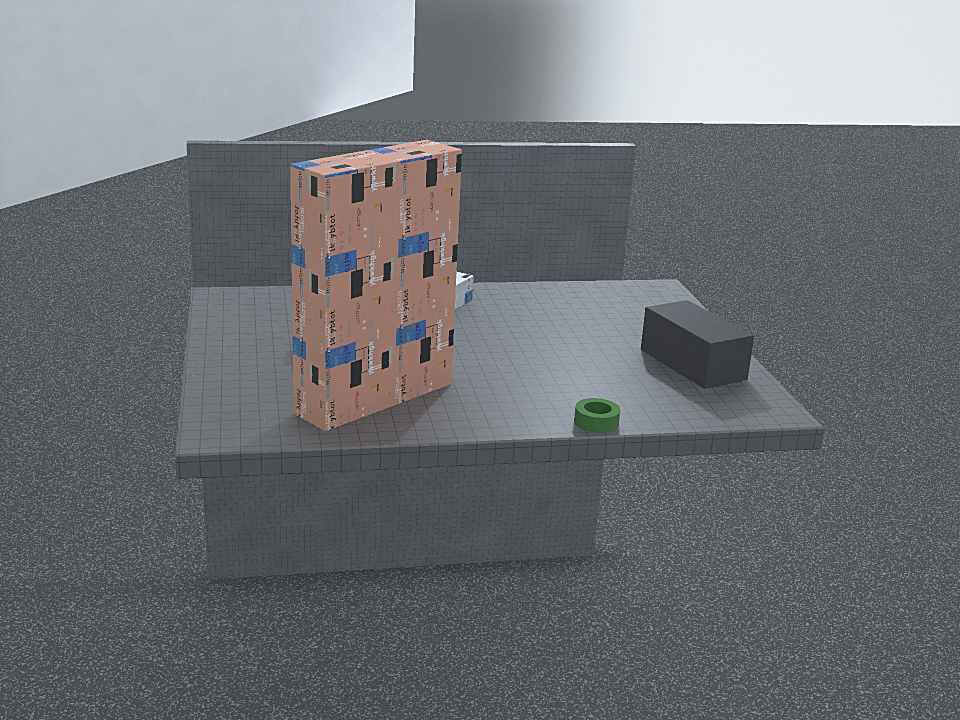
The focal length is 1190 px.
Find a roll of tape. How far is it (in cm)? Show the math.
Position in the image: (597, 415)
Opposite edges: (574, 415), (619, 415)
Span in the image = 619 − 574 = 45 px
Physical span ≈ 5.1 cm
Distance = focal length × physical span ÷ span in the image = 1190 × 5.1 ÷ 45 = 134.9 cm
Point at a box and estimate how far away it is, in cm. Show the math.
Position in the image: (373, 278)
Opposite edges: (375, 149), (379, 410)
Span in the image = √((379 − 375)² + (410 − 149)²) = 261 px
Physical span ≈ 29.6 cm
Distance = focal length × physical span ÷ span in the image = 1190 × 29.6 ÷ 261 = 135.0 cm
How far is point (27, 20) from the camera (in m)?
4.209
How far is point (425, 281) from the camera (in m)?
1.351
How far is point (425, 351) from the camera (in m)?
1.388
